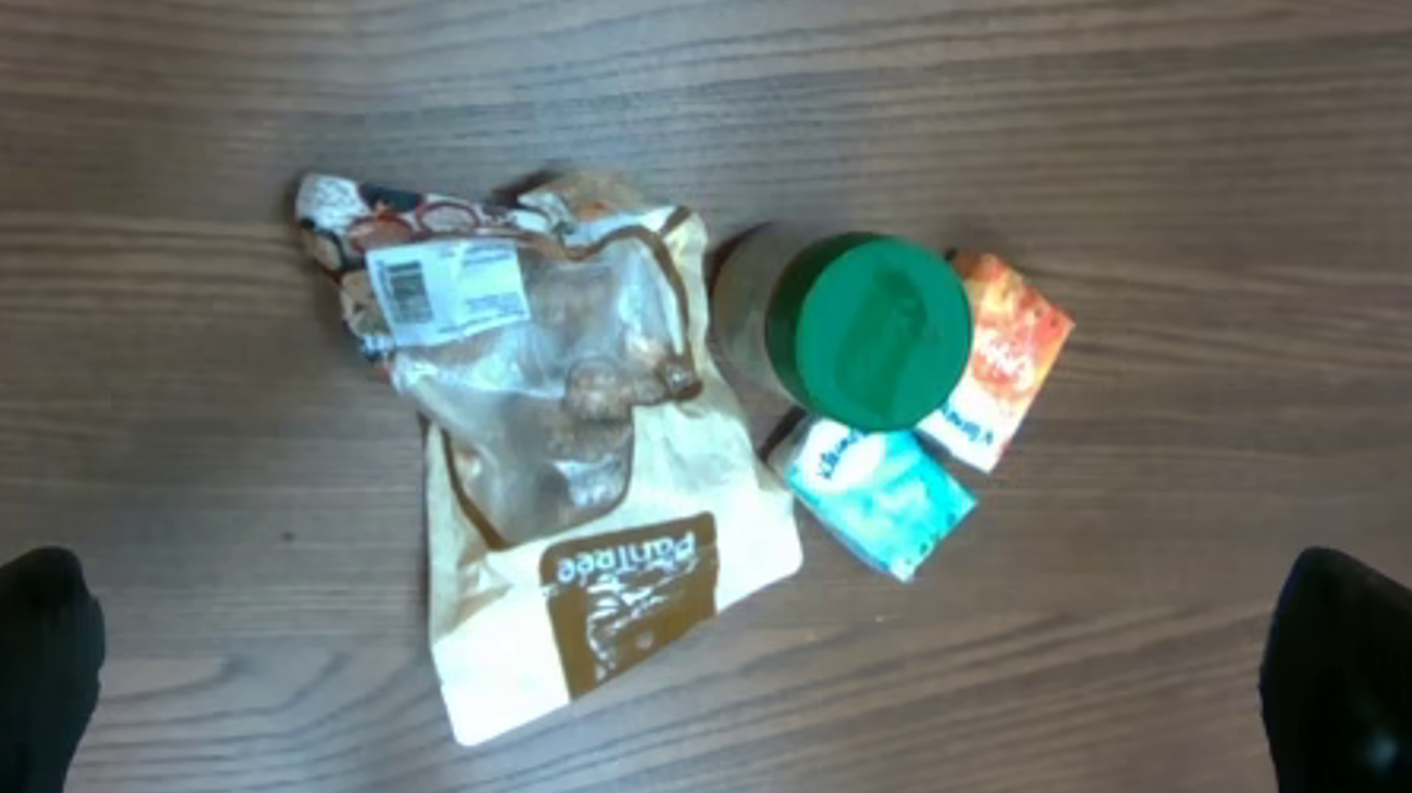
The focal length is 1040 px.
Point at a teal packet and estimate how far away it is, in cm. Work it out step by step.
Location: (890, 502)
Opposite edges: (827, 528), (914, 441)
Size in the image = √((914 − 827)² + (528 − 441)²) = 123 px
Real size ≈ 4.9 cm
Distance from the camera = focal length × real size ÷ size in the image = 1040 × 4.9 ÷ 123 = 41.4 cm
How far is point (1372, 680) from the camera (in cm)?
7.9
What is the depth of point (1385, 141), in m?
0.49
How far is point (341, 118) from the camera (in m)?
0.37
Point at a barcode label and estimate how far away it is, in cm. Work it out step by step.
Location: (445, 280)
Opposite edges: (381, 302), (517, 274)
Size in the image = √((517 − 381)² + (302 − 274)²) = 139 px
Real size ≈ 4.7 cm
Distance from the camera = focal length × real size ÷ size in the image = 1040 × 4.7 ÷ 139 = 35.2 cm
